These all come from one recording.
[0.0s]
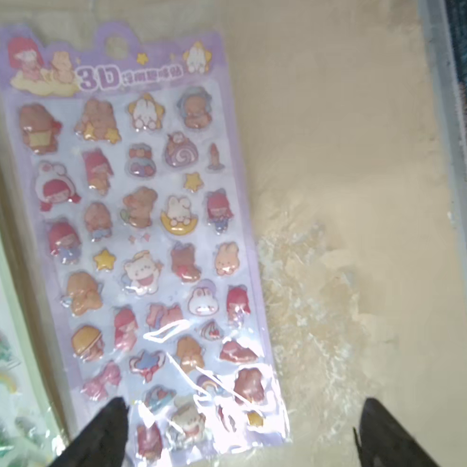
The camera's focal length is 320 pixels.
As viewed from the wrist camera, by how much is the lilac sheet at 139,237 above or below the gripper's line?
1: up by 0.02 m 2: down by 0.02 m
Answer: 1
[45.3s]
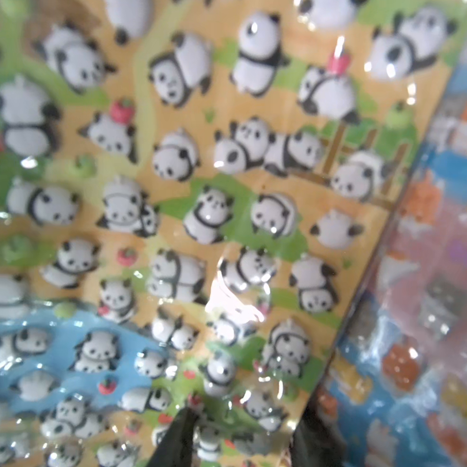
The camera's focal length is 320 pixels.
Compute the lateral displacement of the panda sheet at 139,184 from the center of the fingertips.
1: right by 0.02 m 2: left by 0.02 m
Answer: 2
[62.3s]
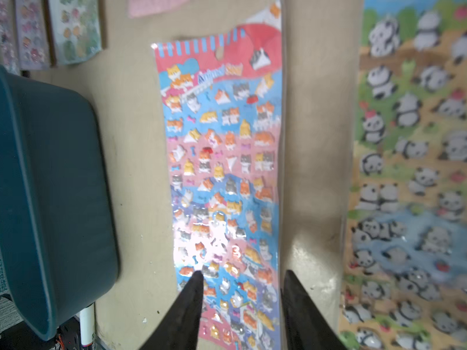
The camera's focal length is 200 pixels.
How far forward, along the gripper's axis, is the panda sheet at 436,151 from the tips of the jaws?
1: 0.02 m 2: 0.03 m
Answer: 1
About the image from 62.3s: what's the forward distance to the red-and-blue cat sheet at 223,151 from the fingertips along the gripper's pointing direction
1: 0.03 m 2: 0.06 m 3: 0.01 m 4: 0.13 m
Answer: 2
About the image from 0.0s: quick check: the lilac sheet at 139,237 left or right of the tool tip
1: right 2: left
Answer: 2
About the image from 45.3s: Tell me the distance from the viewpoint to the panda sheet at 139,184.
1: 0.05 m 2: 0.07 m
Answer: 2
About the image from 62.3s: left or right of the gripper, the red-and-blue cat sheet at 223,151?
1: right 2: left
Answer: 2
